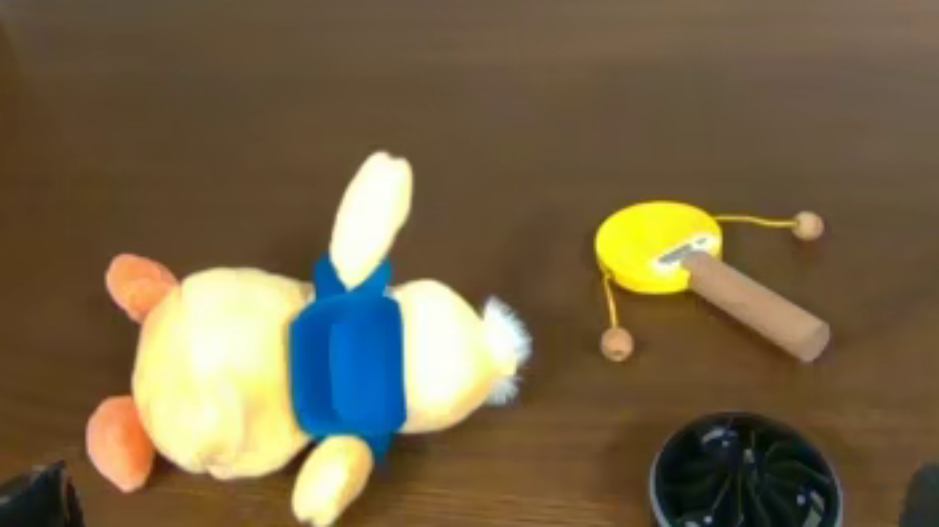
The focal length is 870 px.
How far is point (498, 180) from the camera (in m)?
0.411
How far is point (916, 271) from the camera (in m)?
0.330
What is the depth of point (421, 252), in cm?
37.5
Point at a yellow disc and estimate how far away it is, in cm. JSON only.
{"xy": [648, 228], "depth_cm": 35.0}
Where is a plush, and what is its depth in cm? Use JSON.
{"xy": [327, 365], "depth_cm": 26.1}
